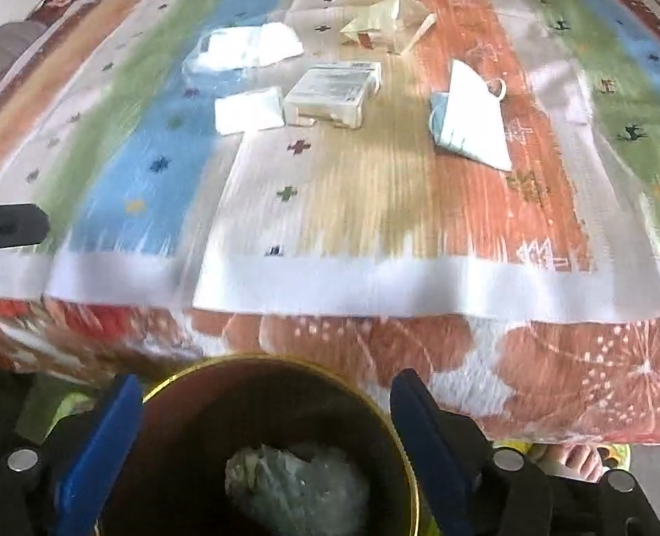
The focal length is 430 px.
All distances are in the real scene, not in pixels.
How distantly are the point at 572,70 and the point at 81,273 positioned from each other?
1.799ft

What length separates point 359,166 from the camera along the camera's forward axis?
0.339 m

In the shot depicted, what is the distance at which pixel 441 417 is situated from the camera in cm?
9.6

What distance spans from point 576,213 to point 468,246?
0.344 feet

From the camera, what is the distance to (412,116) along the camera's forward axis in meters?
0.377

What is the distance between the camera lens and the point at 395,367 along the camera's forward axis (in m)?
0.284

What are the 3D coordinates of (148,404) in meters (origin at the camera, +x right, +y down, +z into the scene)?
(-0.143, 0.111, 0.310)

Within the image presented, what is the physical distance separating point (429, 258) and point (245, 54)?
13.78 inches

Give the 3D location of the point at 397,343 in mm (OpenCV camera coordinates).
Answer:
(45, 49, 278)

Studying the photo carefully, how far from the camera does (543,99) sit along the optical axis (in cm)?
37.4

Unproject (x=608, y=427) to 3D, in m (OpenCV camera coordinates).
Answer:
(0.227, 0.123, 0.271)

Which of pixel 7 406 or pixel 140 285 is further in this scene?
pixel 7 406

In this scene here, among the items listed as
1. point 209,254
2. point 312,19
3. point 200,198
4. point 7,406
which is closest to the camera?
point 209,254

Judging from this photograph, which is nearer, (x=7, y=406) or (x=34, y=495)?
(x=34, y=495)

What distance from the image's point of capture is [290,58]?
1.518 ft

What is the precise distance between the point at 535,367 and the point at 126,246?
329 mm

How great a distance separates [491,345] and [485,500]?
20.8cm

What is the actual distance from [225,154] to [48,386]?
85.2cm

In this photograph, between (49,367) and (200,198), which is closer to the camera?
(200,198)

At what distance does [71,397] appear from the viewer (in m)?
0.590

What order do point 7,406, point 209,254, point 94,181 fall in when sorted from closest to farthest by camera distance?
point 209,254
point 94,181
point 7,406

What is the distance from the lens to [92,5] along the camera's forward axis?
2.671 ft

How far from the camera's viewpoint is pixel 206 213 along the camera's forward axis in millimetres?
337
